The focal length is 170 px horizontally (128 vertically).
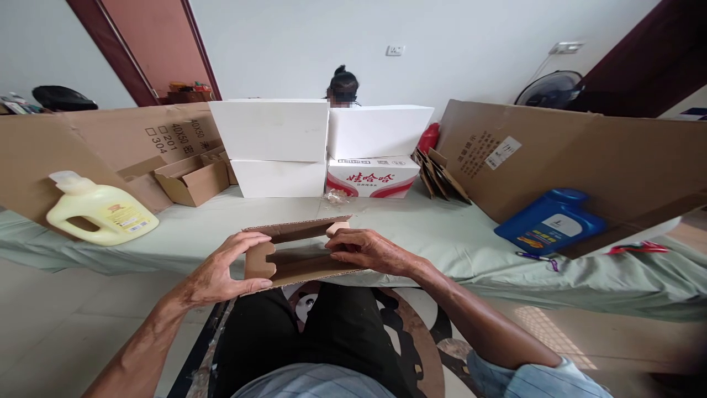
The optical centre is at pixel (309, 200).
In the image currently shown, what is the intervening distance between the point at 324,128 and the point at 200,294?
1.857ft

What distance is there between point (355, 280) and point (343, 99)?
1.325 m

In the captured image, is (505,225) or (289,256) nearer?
(289,256)

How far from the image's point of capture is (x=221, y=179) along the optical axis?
0.784 meters

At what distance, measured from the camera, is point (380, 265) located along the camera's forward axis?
0.850 ft

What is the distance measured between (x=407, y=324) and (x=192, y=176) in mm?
1162

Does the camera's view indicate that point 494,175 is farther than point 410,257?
Yes

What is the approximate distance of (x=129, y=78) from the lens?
151.1cm

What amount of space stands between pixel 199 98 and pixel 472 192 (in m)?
5.655

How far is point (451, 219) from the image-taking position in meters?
0.643

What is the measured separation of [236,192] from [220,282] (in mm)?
632

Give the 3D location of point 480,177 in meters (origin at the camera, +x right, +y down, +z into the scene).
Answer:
(0.691, -0.123, 0.705)

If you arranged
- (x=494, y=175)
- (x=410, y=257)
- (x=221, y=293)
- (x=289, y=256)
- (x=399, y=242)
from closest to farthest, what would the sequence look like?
(x=221, y=293)
(x=410, y=257)
(x=289, y=256)
(x=399, y=242)
(x=494, y=175)

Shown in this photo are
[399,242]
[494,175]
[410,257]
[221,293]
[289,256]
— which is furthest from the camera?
[494,175]

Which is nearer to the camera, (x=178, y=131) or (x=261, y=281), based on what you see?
(x=261, y=281)

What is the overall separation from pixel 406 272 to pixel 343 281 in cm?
32.6

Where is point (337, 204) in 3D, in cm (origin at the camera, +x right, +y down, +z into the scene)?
(11.1, 2.2, 70.0)

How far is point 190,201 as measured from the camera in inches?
26.69

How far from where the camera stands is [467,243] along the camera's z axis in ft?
1.802

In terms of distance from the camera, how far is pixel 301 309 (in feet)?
2.560

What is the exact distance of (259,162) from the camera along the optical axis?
637 millimetres

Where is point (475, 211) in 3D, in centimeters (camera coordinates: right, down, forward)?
(64.5, 5.9, 67.6)

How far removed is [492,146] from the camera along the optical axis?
2.095ft
